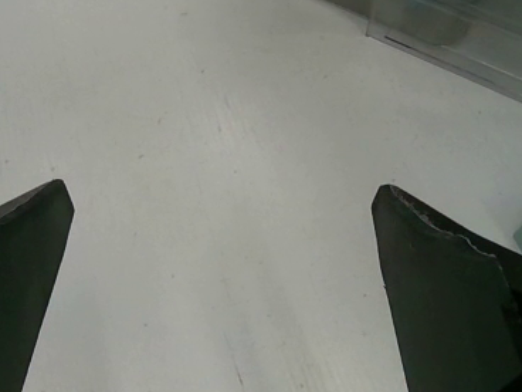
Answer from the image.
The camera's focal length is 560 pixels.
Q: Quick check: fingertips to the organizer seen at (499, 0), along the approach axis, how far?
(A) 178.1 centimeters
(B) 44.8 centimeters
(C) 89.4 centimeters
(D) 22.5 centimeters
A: D
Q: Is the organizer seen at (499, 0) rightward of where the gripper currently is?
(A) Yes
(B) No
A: A
